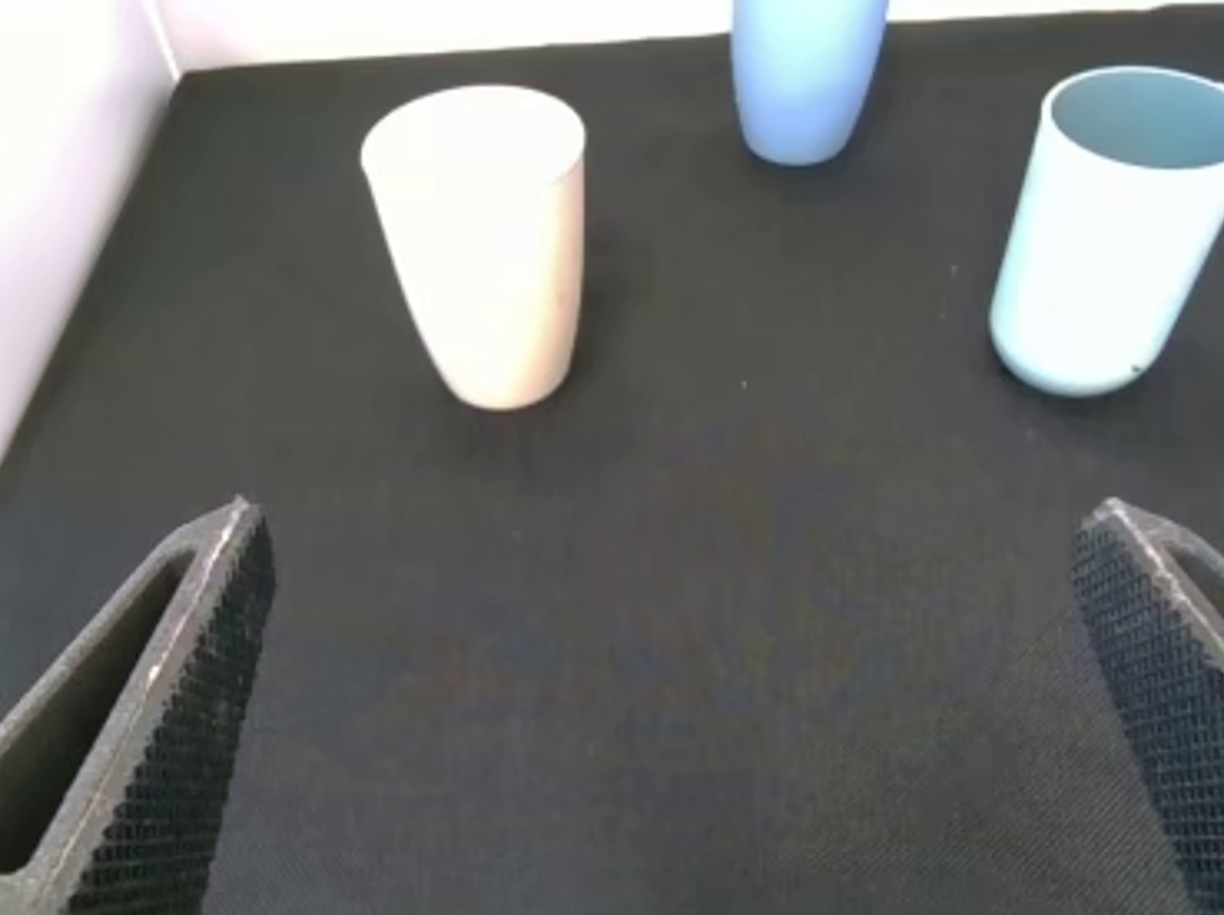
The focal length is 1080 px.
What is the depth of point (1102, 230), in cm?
36.4
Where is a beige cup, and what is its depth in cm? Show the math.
Pixel: (479, 243)
Edges: (466, 402), (474, 87)
Size in pixels = sqrt((474 - 466)^2 + (402 - 87)^2) = 315 px
True size: about 11.6 cm
Depth = focal length * true size / size in pixels = 1080 * 11.6 / 315 = 39.8 cm
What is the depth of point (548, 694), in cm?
35.1
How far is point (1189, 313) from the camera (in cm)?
44.6
